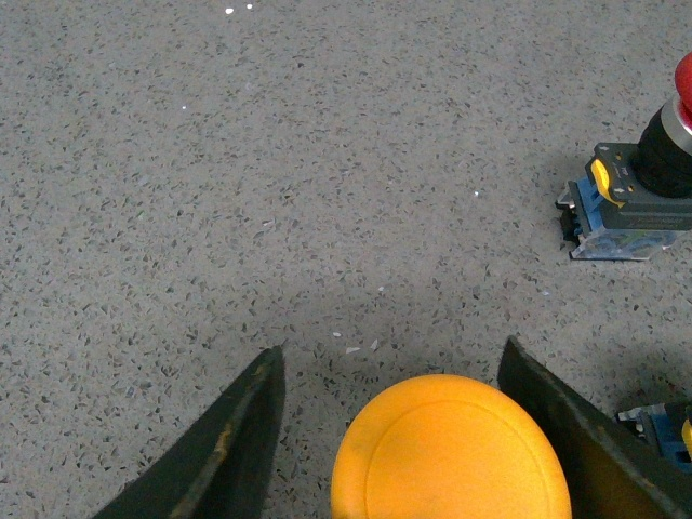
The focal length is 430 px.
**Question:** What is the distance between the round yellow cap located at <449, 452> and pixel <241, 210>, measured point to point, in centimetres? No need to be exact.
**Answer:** Taking depth into account, the round yellow cap located at <449, 452> and pixel <241, 210> are 14 centimetres apart.

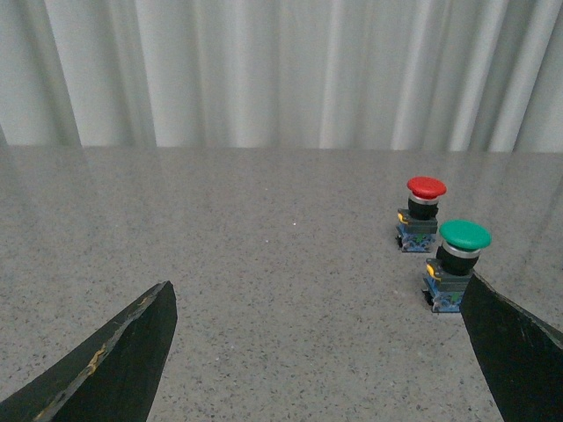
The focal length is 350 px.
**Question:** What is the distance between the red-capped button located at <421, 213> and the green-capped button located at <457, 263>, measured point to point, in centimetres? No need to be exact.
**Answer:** Taking depth into account, the red-capped button located at <421, 213> and the green-capped button located at <457, 263> are 9 centimetres apart.

